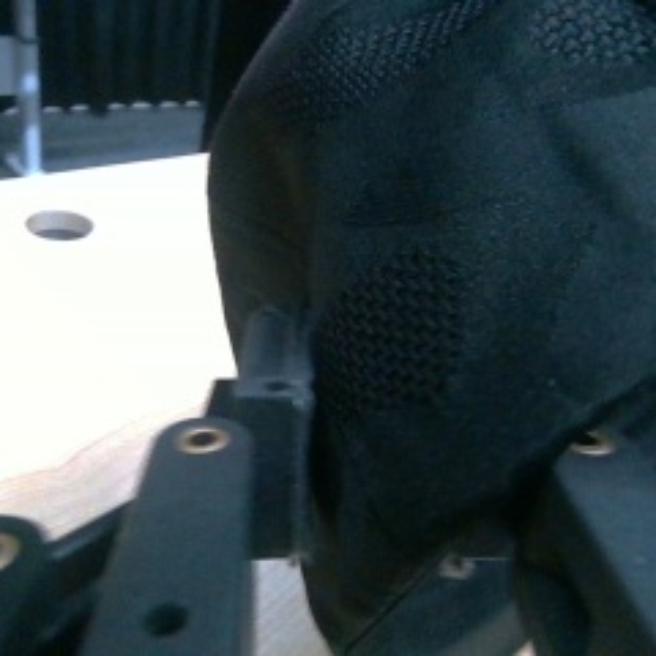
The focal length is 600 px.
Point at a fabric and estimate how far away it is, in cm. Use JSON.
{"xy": [526, 179], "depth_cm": 7.7}
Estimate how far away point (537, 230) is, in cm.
7.6
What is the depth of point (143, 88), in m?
2.372
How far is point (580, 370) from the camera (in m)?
0.073
